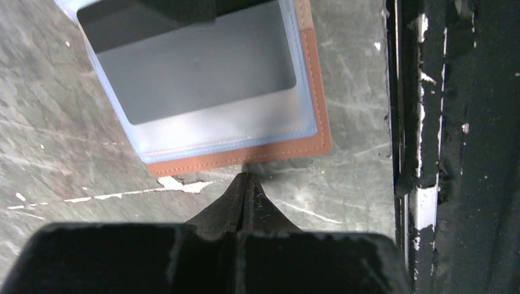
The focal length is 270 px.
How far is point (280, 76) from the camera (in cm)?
11.5
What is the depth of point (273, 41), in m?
0.109
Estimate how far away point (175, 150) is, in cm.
13.9
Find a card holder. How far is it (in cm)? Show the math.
Location: (213, 86)
Opposite edges: (114, 108), (320, 73)
Size in the image = √((320 − 114)² + (108 − 73)²) = 209 px
Actual size ≈ 9.9 cm
Distance from the camera = focal length × actual size / size in the image = 270 × 9.9 / 209 = 12.8 cm
